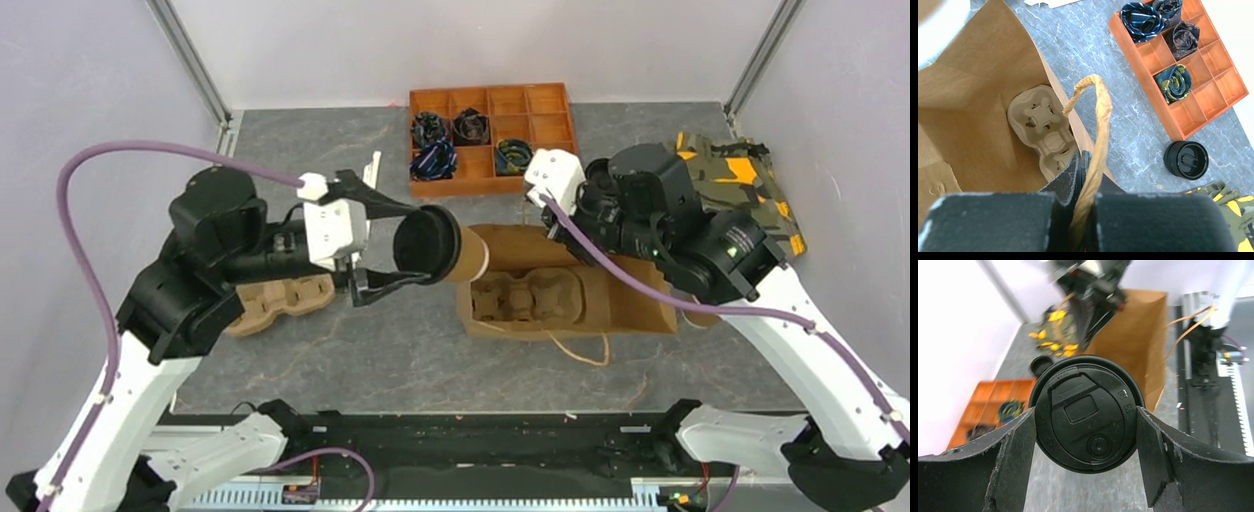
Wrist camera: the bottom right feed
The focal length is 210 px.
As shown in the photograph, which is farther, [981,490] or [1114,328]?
[1114,328]

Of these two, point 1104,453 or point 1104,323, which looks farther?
point 1104,323

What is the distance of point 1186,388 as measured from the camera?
22.85 inches

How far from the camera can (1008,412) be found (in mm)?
665

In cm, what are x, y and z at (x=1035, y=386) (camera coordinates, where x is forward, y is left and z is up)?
(14.7, 3.8, 0.0)

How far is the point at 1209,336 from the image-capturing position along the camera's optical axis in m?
0.487

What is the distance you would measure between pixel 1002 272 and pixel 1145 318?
0.714m

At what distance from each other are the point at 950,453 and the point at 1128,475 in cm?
49.9

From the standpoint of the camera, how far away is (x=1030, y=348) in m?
0.891

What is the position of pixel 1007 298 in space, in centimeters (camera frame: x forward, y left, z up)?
(92.0, 36.8, 39.7)

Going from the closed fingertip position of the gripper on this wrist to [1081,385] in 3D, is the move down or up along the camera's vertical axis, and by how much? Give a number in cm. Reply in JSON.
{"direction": "up", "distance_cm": 2.0}

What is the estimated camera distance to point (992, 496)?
79mm

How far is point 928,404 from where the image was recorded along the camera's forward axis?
0.636 meters

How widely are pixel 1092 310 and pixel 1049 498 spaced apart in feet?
1.597

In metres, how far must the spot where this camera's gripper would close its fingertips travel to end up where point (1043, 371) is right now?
0.603

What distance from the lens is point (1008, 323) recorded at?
948 millimetres

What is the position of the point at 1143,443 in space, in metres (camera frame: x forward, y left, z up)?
(0.127, -0.034, -0.035)

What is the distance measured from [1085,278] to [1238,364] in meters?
0.543

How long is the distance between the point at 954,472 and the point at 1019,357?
0.875 m

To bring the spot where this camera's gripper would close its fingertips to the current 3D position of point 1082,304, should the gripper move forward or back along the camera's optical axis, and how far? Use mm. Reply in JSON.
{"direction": "forward", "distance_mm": 104}

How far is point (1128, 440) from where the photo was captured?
5.50 inches

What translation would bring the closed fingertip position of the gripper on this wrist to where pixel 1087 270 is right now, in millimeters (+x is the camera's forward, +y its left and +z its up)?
(71, 1, 144)

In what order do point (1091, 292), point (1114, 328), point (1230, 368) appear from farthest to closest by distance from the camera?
point (1230, 368) → point (1114, 328) → point (1091, 292)

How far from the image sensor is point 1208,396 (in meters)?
0.544

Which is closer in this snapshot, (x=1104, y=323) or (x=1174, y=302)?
(x=1104, y=323)

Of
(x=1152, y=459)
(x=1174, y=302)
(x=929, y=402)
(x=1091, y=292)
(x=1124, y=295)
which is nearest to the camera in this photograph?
(x=1152, y=459)

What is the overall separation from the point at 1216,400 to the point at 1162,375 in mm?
298
